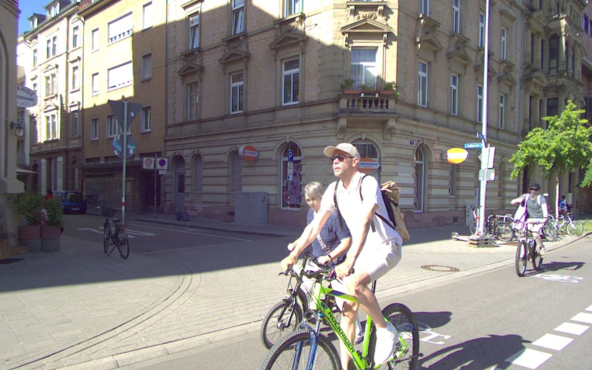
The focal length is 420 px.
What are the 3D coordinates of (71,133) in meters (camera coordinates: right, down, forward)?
(-18.03, -3.97, 32.21)

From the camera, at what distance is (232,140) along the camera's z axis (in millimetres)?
21067

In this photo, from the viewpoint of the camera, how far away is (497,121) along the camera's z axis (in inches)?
964

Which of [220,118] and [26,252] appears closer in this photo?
[26,252]

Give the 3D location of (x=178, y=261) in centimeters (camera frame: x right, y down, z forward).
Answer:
(-270, 169, 929)

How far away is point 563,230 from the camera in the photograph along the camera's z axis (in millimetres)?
18340

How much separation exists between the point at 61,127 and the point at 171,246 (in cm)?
2688

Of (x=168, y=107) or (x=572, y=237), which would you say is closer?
(x=572, y=237)

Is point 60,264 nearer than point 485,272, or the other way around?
point 60,264

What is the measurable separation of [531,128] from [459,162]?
28.8 ft

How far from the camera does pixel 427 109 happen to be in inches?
759

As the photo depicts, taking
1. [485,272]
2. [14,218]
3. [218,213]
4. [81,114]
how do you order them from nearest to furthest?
[485,272] < [14,218] < [218,213] < [81,114]

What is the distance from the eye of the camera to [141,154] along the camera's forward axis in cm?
2649

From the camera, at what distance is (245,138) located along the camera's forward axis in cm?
2053

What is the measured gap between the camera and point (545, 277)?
8.26 metres

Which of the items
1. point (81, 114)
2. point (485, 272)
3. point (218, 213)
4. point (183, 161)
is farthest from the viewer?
point (81, 114)

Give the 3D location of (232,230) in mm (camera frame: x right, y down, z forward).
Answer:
(-2737, 1882, 17572)

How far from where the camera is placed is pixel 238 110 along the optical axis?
69.8 ft

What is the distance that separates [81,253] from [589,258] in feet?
41.3

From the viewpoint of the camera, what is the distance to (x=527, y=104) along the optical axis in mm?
27411

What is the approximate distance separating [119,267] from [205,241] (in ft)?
16.6

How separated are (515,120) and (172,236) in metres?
22.0

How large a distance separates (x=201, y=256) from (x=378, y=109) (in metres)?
9.87
